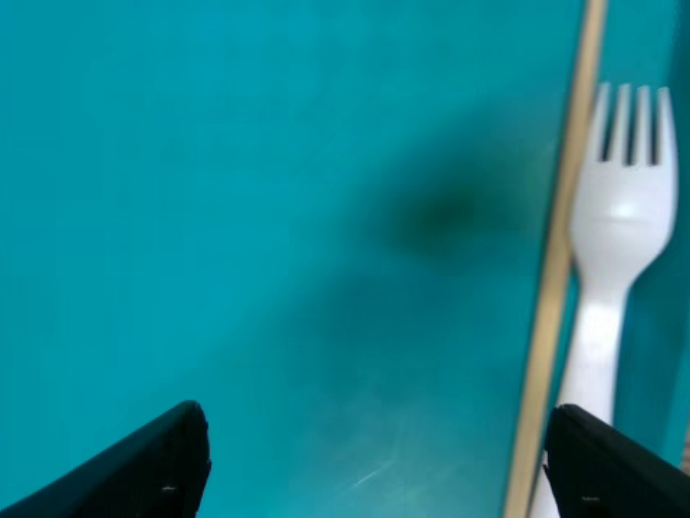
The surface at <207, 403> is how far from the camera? It's about 17.8 centimetres away.
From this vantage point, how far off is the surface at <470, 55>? Depth: 13.9 centimetres.
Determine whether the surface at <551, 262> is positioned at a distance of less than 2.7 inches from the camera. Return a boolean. false
